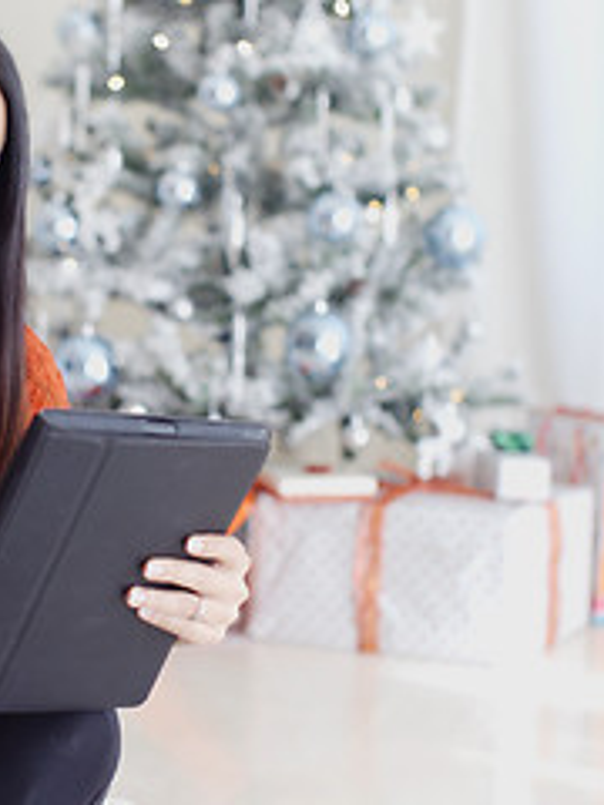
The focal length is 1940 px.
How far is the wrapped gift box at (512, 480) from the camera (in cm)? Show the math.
Edges: (472, 474), (552, 480)
Actual span ≈ 12.2 cm
Span in the image = sqrt((552 - 472)^2 + (480 - 474)^2) = 80 px
Distance from the camera = focal length * actual span / span in the image = 1940 * 12.2 / 80 = 295.9 cm
